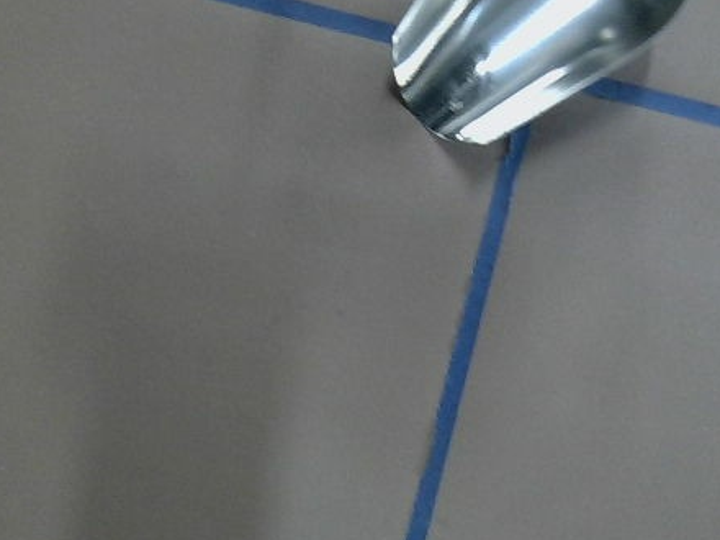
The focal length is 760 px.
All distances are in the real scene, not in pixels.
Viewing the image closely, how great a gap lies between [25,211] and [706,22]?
1.131ft

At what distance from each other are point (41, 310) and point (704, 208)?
1.072ft

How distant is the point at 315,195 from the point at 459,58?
0.308 ft

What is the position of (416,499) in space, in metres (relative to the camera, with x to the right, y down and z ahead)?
(0.028, 0.113, 0.368)

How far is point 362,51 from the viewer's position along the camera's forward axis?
37.1 cm

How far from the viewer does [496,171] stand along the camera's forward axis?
0.369 m

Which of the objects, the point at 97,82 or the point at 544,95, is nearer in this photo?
the point at 544,95

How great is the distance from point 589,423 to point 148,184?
245mm

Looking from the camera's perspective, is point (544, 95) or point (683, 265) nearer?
point (544, 95)

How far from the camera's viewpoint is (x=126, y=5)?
1.226ft

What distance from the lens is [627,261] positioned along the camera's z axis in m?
0.366

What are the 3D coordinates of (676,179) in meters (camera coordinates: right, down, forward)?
(0.156, -0.045, 0.366)

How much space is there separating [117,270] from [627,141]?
0.257m

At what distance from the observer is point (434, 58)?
1.157 ft

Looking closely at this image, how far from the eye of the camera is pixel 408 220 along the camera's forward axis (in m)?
0.369

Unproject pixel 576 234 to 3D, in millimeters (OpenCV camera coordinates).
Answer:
(107, -17, 367)

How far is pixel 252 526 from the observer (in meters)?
0.370

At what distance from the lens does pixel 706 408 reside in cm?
36.5

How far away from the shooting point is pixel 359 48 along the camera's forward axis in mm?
371

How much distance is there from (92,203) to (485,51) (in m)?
0.200

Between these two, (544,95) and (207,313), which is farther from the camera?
(207,313)
